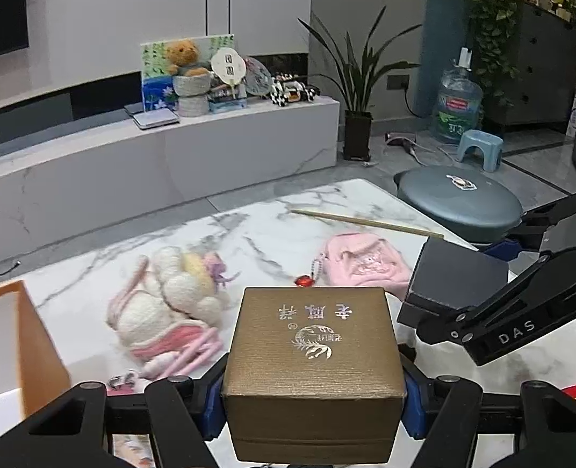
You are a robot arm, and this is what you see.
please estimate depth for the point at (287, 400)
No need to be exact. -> That's 112 mm.
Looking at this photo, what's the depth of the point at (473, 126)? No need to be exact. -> Roughly 2096 mm.
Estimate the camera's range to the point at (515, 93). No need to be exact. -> Roughly 2173 mm from the viewpoint.
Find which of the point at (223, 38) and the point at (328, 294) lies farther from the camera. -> The point at (223, 38) is more distant.
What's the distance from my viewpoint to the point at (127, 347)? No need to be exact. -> 344 mm from the camera.
